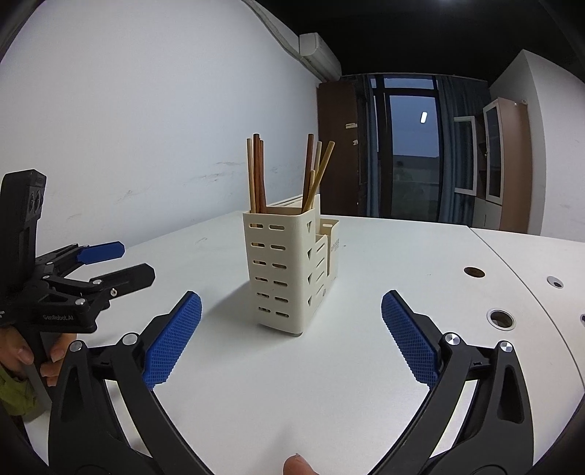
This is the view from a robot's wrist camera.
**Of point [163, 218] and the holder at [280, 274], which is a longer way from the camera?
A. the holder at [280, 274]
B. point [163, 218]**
B

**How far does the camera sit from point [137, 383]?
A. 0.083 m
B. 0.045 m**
B

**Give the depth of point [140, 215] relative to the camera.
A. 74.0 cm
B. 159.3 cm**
A

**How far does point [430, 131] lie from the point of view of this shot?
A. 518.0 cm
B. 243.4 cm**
B

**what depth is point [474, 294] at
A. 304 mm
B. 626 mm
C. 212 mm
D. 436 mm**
A

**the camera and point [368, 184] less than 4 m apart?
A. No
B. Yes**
B

